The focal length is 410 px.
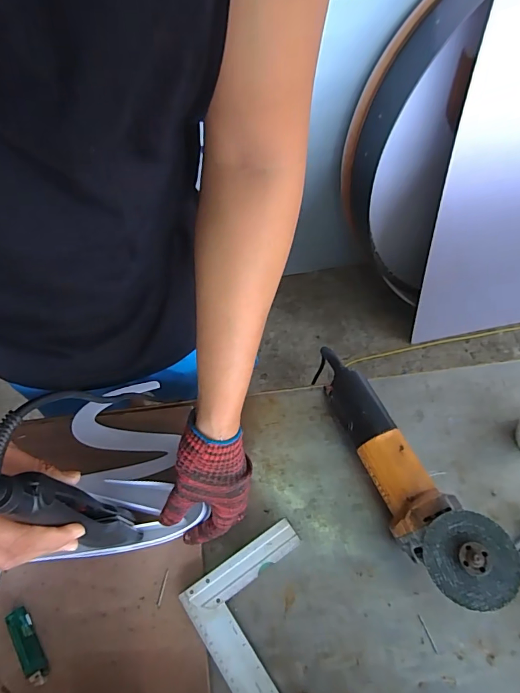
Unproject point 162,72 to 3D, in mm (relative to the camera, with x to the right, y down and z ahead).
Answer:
(-50, -137, 220)

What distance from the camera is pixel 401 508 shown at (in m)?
0.445

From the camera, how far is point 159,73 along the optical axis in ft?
0.721

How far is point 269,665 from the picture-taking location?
0.419 metres

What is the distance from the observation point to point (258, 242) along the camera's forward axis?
356 mm

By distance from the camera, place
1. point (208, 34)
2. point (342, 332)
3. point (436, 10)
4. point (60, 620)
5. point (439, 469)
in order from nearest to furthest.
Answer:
point (208, 34)
point (60, 620)
point (439, 469)
point (436, 10)
point (342, 332)

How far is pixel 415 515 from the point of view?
1.400 ft

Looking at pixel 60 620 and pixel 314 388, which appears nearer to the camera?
pixel 60 620

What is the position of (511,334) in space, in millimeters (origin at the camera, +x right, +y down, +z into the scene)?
(831, -30, 1445)

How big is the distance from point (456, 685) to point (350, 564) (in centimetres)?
15.1

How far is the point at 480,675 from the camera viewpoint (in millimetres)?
420

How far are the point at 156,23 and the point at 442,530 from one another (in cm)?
45.2

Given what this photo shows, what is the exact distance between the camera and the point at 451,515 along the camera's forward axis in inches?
16.62

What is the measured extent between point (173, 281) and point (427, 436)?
36.9 cm

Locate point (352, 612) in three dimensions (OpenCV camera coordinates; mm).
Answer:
(105, 301, 448)

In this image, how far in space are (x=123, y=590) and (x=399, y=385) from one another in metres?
0.432

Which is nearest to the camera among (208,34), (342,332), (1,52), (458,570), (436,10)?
(1,52)

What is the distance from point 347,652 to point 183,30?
548 mm

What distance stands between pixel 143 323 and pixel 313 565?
34.8cm

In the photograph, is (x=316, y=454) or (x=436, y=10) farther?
(x=436, y=10)

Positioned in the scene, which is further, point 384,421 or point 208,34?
point 384,421

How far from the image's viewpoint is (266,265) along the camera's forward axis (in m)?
0.367

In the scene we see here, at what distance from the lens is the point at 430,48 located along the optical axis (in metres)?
0.937
